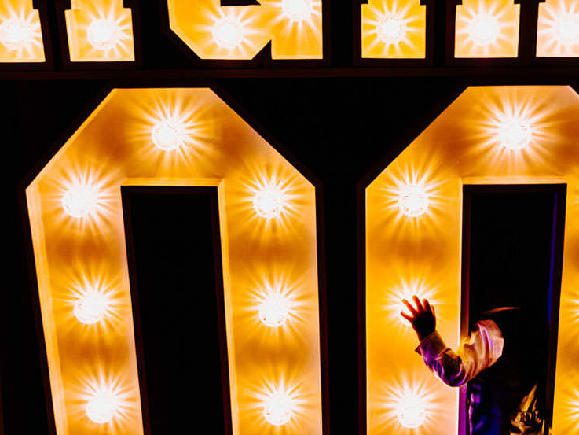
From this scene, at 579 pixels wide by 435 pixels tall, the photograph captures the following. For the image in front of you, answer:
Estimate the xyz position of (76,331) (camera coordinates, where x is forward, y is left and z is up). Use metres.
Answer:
(2.87, 0.83, -0.45)

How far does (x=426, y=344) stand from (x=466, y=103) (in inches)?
34.1

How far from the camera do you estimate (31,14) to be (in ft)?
8.60

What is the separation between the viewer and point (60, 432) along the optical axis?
2930mm

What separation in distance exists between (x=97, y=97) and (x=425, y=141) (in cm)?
118

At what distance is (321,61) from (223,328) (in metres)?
1.05

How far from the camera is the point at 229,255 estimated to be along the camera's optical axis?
2731 millimetres

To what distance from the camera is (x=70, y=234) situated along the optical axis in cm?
281

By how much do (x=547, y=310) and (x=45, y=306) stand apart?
193 centimetres

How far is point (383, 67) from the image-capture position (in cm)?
249

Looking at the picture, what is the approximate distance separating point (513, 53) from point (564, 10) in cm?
22

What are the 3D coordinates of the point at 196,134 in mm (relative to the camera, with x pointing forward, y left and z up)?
(2676, 334, 301)

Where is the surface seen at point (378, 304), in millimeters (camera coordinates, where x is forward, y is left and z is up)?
(2700, -341, -331)

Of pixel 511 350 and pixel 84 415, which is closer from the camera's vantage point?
pixel 511 350

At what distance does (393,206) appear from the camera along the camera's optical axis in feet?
8.61

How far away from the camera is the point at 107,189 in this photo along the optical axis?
274 cm

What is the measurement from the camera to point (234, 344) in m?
2.77

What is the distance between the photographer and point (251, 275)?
2.73 m

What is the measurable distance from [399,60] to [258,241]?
0.83 metres
